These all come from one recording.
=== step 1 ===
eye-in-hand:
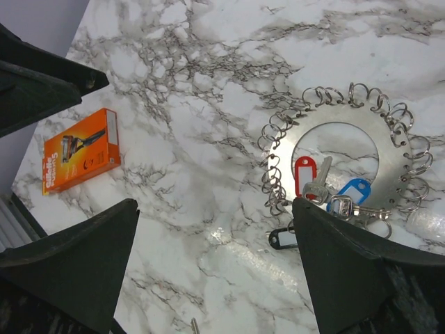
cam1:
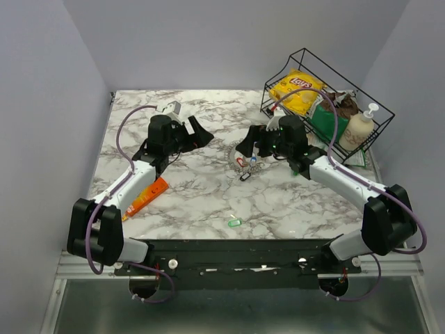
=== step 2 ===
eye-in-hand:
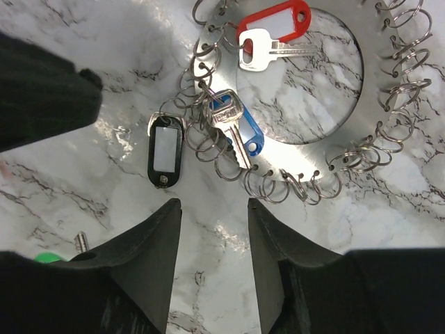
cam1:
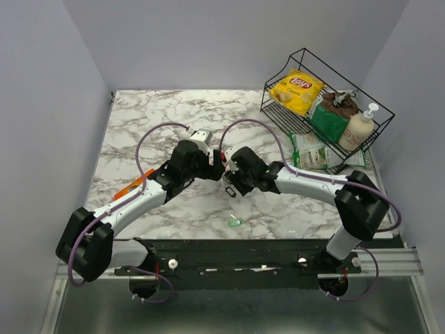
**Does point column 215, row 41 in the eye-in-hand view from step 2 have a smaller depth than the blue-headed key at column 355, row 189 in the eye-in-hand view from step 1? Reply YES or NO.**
YES.

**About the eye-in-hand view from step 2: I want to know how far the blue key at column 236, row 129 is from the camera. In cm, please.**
Roughly 18.1 cm.

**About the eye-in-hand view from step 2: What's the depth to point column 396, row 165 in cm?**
Roughly 20.3 cm.

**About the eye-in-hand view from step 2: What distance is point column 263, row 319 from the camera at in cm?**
Roughly 9.6 cm.

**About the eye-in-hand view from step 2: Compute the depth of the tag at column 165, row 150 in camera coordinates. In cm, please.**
Roughly 18.3 cm.

